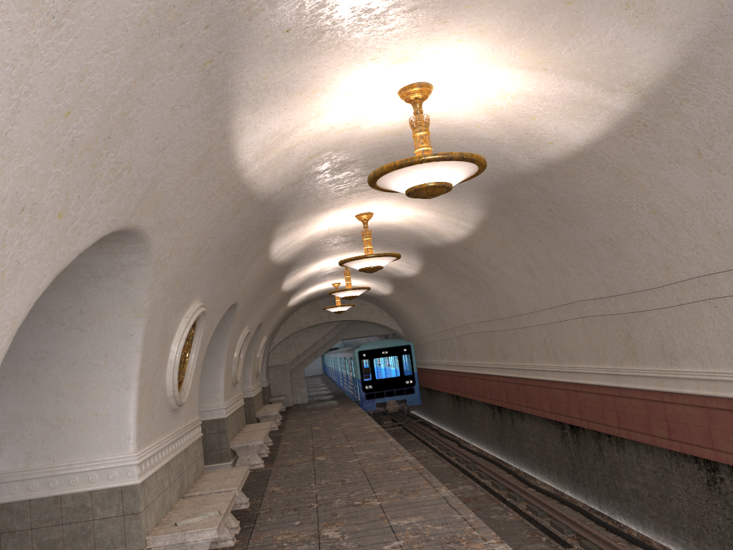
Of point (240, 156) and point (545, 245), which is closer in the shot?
point (240, 156)

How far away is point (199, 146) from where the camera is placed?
4.26 metres

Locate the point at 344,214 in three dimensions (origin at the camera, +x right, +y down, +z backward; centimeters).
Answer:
(-34, -94, -988)

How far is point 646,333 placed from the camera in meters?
7.47

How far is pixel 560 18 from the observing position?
170 inches

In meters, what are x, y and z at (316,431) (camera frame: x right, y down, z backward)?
(-1.26, 3.91, -15.87)

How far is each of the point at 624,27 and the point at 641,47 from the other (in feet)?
0.80

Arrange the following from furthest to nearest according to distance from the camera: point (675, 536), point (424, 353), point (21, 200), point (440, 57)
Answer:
point (424, 353)
point (675, 536)
point (440, 57)
point (21, 200)

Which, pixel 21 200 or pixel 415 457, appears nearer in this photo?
pixel 21 200

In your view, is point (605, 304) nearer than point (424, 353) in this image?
Yes

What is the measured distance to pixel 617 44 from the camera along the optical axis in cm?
446

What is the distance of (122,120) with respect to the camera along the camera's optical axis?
10.4ft

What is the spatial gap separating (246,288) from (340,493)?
141 inches

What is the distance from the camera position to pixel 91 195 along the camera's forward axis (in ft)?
10.9

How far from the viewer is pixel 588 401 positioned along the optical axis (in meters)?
9.39

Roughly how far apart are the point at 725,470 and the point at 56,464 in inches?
254

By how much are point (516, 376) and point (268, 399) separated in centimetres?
1286

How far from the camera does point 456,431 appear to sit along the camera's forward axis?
1876 centimetres

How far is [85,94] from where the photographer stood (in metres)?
2.73

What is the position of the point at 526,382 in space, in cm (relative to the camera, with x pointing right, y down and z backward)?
(301, 203, -1195)

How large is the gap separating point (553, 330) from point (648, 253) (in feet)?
11.8

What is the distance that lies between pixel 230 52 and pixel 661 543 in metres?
7.78

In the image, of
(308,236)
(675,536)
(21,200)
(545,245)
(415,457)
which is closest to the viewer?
(21,200)
